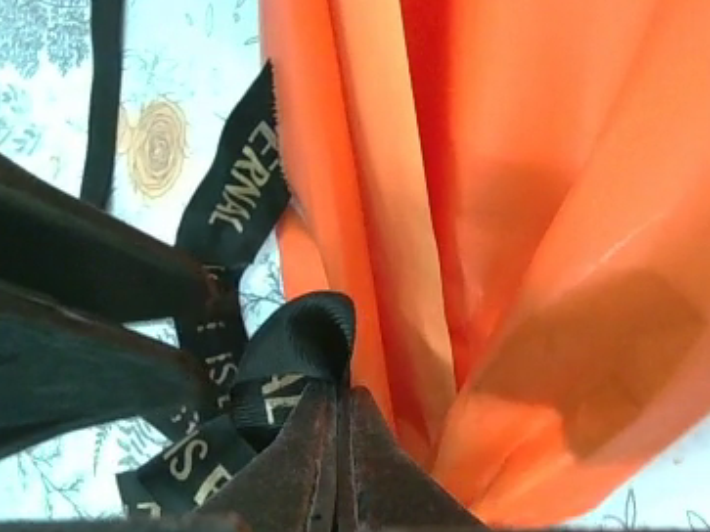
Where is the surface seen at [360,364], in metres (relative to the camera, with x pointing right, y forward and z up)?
(0.001, 0.171, -0.022)

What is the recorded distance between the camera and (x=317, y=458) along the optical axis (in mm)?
102

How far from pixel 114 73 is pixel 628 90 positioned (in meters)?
0.269

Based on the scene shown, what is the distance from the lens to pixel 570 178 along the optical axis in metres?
0.154

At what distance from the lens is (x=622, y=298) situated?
13.1cm

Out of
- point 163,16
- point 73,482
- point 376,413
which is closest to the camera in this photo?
point 376,413

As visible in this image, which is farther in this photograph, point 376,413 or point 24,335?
point 24,335

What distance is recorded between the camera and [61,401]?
0.156m

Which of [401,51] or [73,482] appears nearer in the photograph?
[401,51]

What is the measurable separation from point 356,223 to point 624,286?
6.6 centimetres

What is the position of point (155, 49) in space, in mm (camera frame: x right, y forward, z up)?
(-83, 324, 90)

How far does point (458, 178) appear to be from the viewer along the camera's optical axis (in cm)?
16.7

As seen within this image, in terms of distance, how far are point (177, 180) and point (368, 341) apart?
163 millimetres

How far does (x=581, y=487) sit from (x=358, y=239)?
72mm

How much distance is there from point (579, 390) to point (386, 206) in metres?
0.058

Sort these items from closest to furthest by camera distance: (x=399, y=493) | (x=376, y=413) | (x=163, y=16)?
(x=399, y=493)
(x=376, y=413)
(x=163, y=16)

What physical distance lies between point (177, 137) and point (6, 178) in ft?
0.533

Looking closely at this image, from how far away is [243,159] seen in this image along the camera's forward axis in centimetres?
21.2

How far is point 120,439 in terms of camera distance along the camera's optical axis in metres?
0.333

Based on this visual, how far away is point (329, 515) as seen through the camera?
83 mm

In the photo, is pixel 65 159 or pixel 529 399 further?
pixel 65 159

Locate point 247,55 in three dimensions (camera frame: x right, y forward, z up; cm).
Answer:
(-3.9, 28.4, 7.7)

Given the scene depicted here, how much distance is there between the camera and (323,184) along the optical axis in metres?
0.173
